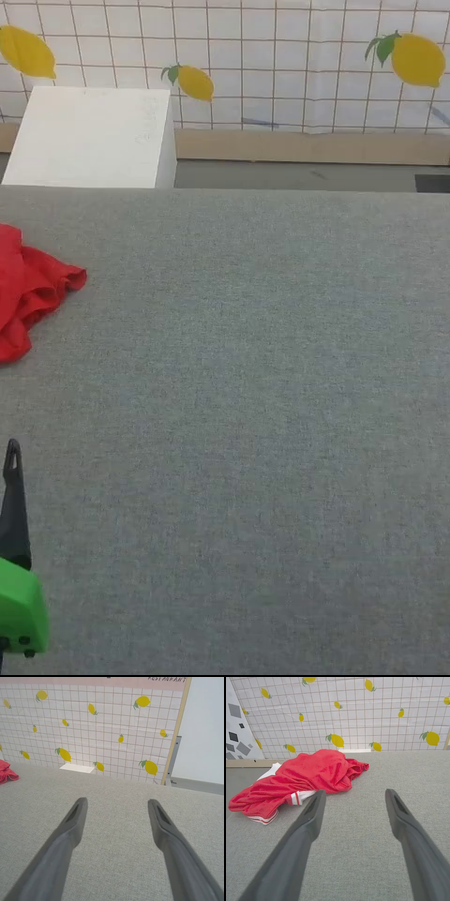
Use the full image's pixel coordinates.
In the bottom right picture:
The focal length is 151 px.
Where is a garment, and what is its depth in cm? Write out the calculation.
Pixel: (306, 775)
Edges: (230, 810), (354, 759)
Apparent size = √((354 − 230)² + (810 − 759)²) = 134 px
Real size ≈ 28.9 cm
Depth = focal length × real size / apparent size = 151 × 28.9 / 134 = 32.6 cm
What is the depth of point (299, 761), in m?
0.35
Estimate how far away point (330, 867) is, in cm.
20.7
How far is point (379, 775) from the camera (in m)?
0.35
